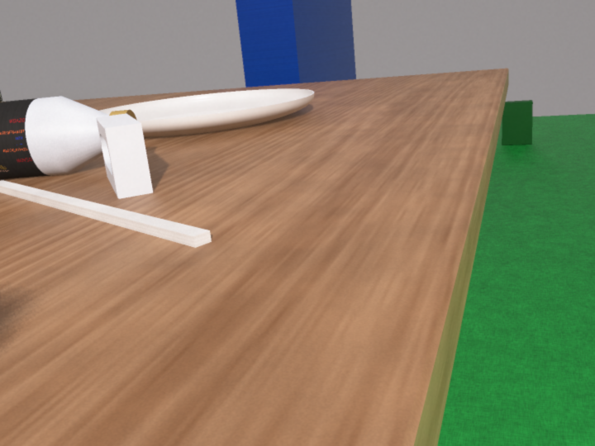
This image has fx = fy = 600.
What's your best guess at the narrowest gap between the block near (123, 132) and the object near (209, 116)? 14.1 centimetres
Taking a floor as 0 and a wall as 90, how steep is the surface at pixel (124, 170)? 90°
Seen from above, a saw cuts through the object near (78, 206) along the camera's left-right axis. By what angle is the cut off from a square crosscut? 44°
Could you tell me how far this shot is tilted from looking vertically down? 73°
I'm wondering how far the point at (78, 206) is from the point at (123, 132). 5.4 centimetres
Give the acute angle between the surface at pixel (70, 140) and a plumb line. 3°
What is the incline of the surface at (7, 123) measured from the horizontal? 59°
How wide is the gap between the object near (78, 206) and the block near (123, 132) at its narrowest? 2.3 centimetres
